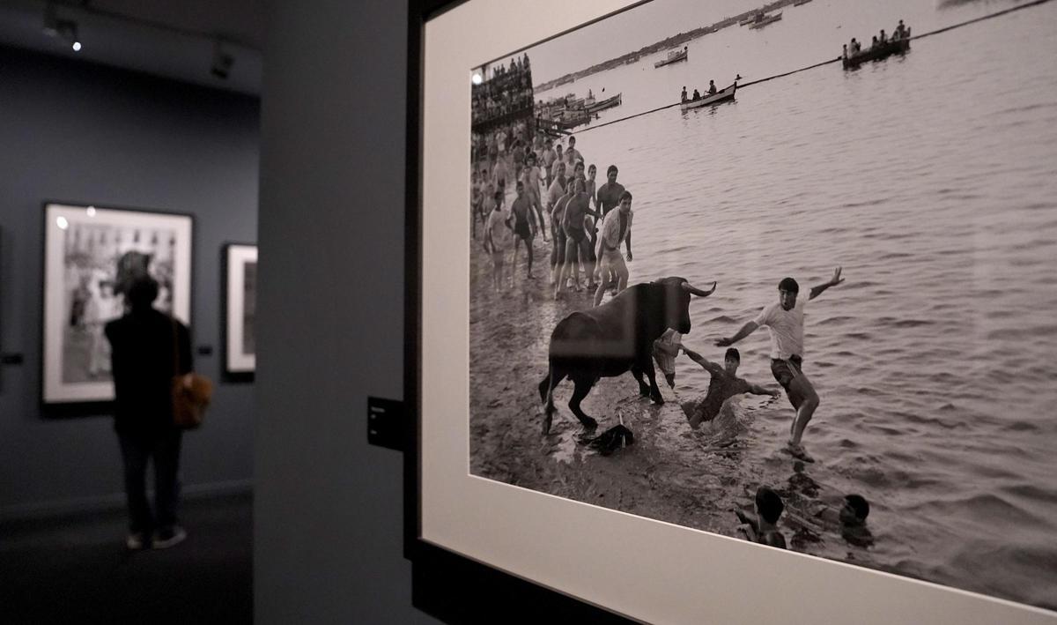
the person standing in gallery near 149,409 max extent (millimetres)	1634
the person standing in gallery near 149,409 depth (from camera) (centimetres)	432
